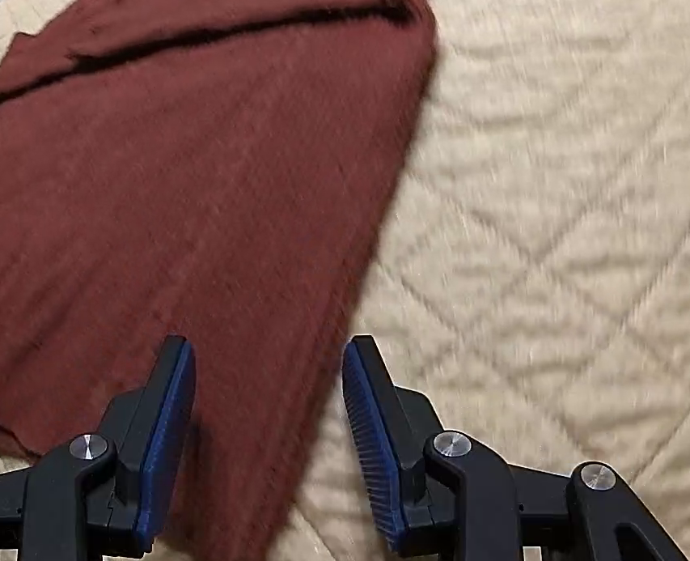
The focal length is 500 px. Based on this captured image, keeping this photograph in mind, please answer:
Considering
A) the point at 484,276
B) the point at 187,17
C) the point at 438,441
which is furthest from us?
the point at 187,17

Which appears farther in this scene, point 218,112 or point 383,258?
point 218,112

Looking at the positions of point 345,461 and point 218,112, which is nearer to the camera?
point 345,461

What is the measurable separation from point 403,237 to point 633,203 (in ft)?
0.239

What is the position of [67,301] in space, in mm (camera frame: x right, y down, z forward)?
(-102, 10, 164)

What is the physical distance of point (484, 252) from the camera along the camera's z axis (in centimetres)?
14.0

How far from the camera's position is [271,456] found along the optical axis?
0.120 m

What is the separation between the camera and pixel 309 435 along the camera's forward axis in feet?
0.408

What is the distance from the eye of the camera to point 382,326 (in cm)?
13.7

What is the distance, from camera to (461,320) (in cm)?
13.2

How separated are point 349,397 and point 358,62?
0.132m

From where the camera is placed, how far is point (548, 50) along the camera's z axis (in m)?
0.169

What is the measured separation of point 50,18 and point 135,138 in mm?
335

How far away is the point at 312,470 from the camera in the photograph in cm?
12.2

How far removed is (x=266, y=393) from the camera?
0.129 m

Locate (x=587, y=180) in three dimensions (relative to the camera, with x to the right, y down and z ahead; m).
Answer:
(0.076, -0.029, 0.140)

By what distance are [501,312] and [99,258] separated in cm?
14.1

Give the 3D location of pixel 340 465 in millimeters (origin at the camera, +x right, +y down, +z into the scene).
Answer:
(0, 47, 121)

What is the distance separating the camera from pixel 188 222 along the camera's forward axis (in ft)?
0.550

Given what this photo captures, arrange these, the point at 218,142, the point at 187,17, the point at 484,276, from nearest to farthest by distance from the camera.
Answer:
the point at 484,276 → the point at 218,142 → the point at 187,17

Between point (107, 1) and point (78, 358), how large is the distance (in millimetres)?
304

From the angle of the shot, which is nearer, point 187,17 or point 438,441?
point 438,441

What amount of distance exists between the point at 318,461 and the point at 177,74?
0.646 feet
